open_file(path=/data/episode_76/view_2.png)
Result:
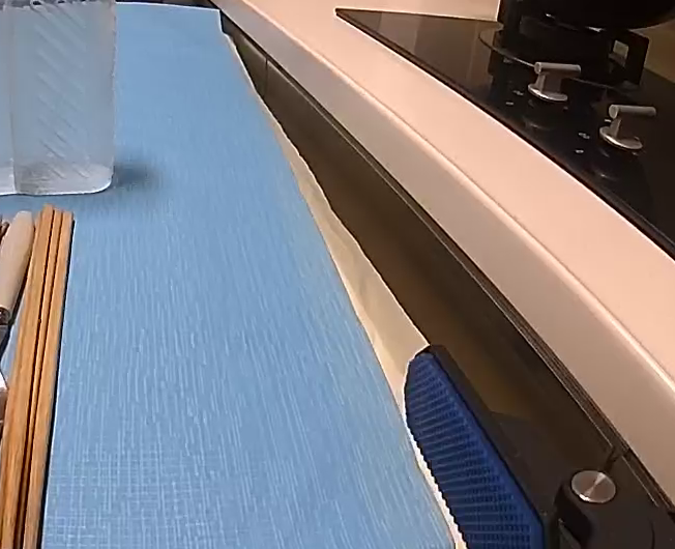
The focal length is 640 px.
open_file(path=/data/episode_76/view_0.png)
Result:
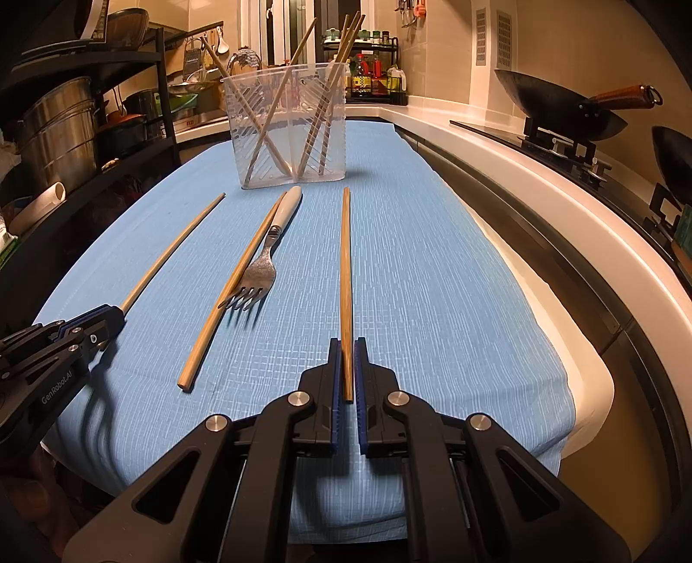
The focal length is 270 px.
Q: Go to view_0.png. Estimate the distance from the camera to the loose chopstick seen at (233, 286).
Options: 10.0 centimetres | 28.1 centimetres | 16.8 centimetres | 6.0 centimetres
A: 16.8 centimetres
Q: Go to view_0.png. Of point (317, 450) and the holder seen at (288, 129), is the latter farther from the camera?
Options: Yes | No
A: Yes
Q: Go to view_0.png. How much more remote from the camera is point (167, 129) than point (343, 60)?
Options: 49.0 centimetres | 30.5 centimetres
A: 49.0 centimetres
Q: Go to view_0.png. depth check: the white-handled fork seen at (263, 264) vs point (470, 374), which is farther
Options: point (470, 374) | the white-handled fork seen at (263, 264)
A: the white-handled fork seen at (263, 264)
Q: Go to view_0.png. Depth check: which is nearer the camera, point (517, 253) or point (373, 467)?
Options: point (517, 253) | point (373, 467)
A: point (373, 467)
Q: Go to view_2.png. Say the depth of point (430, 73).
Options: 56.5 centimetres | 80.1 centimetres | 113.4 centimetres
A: 56.5 centimetres
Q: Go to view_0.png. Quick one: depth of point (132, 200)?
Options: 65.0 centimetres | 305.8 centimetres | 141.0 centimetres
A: 65.0 centimetres
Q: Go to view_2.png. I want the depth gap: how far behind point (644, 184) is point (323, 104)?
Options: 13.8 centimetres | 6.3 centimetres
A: 13.8 centimetres
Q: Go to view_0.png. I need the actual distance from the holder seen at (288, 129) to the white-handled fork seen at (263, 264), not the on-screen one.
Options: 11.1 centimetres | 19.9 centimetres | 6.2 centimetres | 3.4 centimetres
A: 19.9 centimetres
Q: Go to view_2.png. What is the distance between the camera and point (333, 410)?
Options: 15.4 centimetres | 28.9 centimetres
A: 28.9 centimetres
